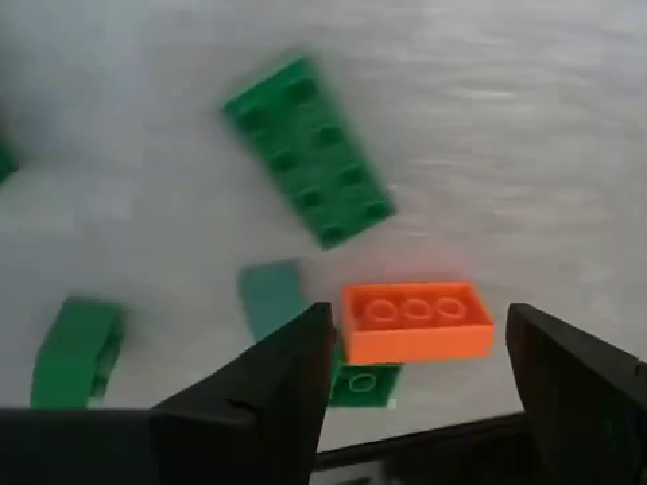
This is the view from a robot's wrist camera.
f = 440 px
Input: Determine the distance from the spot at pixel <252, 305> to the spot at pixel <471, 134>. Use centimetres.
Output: 11.8
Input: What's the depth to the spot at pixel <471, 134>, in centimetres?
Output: 17.6
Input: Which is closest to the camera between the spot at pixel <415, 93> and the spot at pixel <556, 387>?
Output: spot at pixel <556, 387>
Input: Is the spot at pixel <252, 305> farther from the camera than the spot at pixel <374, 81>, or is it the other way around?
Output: spot at pixel <252, 305>
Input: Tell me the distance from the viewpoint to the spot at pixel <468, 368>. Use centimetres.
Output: 26.6
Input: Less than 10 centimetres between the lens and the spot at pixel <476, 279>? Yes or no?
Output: no
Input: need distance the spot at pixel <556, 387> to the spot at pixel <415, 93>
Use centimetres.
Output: 12.3
